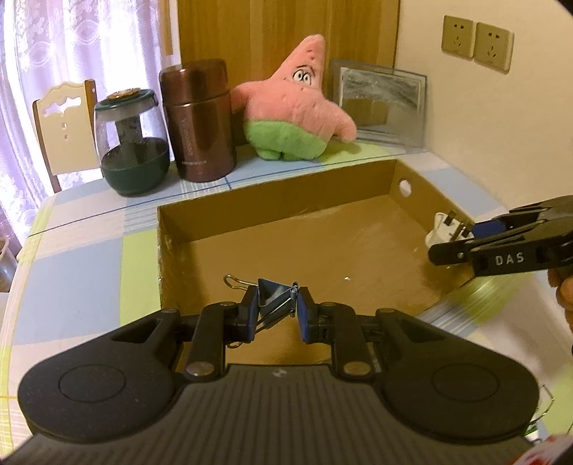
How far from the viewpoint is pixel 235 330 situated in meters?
0.097

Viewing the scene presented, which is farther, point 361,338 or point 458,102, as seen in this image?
point 458,102

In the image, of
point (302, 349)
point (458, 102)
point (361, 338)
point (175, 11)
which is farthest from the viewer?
point (458, 102)

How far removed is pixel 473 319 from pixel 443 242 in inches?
4.73

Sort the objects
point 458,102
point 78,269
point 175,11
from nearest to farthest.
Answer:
1. point 78,269
2. point 175,11
3. point 458,102

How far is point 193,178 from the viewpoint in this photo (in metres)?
0.425

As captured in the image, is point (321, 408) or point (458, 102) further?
point (458, 102)

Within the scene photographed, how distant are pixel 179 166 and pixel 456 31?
23.98 inches

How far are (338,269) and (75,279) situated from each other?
325 millimetres

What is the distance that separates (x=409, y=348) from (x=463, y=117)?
56.3 cm

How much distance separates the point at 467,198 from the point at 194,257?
18.29 inches

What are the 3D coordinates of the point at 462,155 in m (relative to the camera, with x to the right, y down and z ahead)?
(0.390, -0.154, 0.459)

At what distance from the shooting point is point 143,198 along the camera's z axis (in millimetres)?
393

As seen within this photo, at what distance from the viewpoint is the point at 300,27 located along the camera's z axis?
41.3cm

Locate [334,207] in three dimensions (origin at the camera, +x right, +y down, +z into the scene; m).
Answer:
(0.077, -0.028, 0.372)

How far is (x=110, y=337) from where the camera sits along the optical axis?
6.7 cm

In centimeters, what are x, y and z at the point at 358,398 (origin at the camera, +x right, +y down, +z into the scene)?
(1.8, 3.8, 4.9)

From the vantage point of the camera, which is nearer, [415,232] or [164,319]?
[164,319]

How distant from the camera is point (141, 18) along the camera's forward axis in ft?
2.620

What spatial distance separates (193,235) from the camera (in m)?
0.316

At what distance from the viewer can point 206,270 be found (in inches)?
11.31

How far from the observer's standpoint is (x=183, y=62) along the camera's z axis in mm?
381

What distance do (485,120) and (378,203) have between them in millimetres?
308
